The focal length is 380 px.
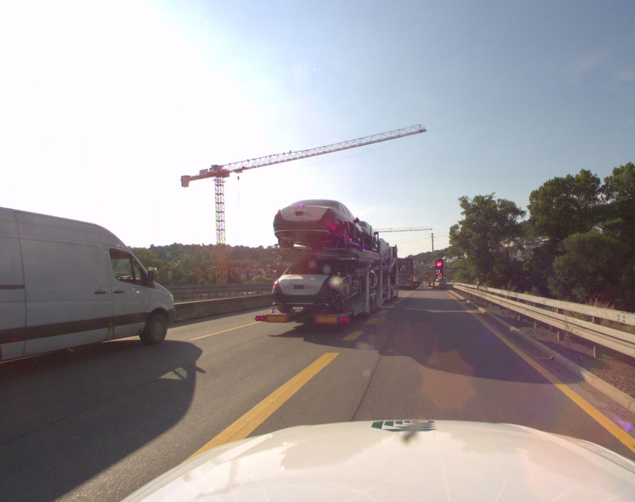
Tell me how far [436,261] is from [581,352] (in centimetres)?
5989

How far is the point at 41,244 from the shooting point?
24.3ft

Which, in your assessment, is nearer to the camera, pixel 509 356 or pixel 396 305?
pixel 509 356

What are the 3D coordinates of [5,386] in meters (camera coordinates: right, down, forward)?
(-4.27, 1.92, 6.41)

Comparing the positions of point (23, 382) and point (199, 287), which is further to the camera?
point (199, 287)

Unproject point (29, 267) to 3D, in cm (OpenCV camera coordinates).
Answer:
(-434, 29, 710)

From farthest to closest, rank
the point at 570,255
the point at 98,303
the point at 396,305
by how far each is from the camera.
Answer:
the point at 570,255, the point at 396,305, the point at 98,303

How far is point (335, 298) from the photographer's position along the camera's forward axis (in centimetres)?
1015

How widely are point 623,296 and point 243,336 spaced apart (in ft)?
246

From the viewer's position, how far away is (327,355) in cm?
743

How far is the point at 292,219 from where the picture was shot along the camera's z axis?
10284 mm

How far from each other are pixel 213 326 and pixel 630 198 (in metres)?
88.1

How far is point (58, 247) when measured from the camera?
25.1ft

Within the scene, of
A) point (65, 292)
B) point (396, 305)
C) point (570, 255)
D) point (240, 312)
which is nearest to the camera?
point (65, 292)

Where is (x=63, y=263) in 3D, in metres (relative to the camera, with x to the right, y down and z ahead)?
(-4.19, 0.24, 7.67)

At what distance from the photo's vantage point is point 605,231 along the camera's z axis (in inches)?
2698

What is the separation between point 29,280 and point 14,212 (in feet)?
3.44

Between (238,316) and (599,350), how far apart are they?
1277cm

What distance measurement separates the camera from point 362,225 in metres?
15.8

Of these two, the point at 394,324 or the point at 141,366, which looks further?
the point at 394,324

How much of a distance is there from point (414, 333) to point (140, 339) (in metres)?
6.34

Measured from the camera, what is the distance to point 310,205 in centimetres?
1023

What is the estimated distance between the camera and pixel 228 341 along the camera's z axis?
9.57m
